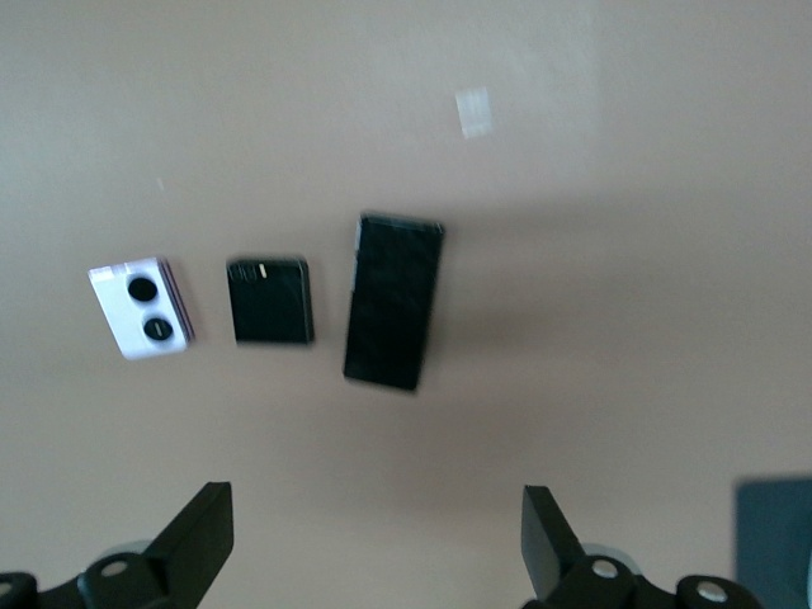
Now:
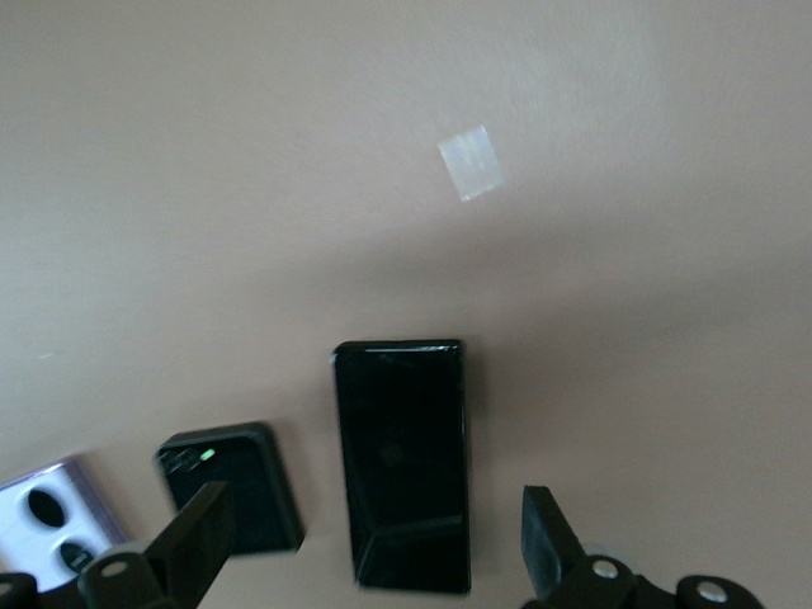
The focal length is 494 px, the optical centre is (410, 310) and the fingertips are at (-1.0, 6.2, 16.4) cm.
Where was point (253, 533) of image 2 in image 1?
[283, 329]
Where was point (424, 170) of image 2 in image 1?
[443, 109]
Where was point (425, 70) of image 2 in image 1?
[456, 42]
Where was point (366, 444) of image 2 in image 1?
[370, 282]
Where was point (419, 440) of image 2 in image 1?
[404, 284]
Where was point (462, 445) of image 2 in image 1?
[432, 293]
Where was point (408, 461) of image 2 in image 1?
[394, 298]
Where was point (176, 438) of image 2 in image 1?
[242, 257]
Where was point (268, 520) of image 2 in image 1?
[297, 323]
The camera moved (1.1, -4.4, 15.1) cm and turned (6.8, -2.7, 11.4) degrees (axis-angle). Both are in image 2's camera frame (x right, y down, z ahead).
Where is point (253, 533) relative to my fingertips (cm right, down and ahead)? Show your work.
Same point in image 1: (283, 329)
Lens distortion: small
With the camera's turn undone = (283, 329) rotated by (-6.8, 2.7, -11.4) degrees = (318, 410)
Disparity in y = 410 - 533 = -123 px
Pixels from centre = 410 - 310 = 100 px
Depth = (focal length * move down - pixels from centre * move ahead) / disparity = (494 * (-4.4) - 100 * 15.1) / (-123) = (-2173.6 - 1510) / (-123) = -3683.6 / (-123) = 29.9 cm
Right of the camera: about -9.6 cm
Down from the camera: about 13.7 cm
Offset = (right, down, depth) - fingertips = (-9.6, 13.7, 29.9) - (-1.0, 6.2, 16.4) = (-8.6, 7.5, 13.5) cm
If I closed now, would that point be between the fingertips? no
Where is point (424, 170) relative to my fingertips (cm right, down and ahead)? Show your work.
Same point in image 1: (443, 109)
Lens distortion: small
With the camera's turn undone = (443, 109) rotated by (-6.8, 2.7, -11.4) degrees = (431, 169)
Disparity in x = 431 - 424 = 7 px, too small to triangulate
Estimated depth: about 24.6 cm
Right of the camera = (x - centre x) * depth / focal length = (424 - 410) * 24.6 / 494 = 0.7 cm
Down from the camera = (y - centre y) * depth / focal length = (170 - 310) * 24.6 / 494 = -7.0 cm
Offset = (right, down, depth) - fingertips = (0.7, -7.0, 24.6) - (-1.0, 6.2, 16.4) = (1.7, -13.2, 8.2) cm
If I closed now, would that point be between the fingertips? no
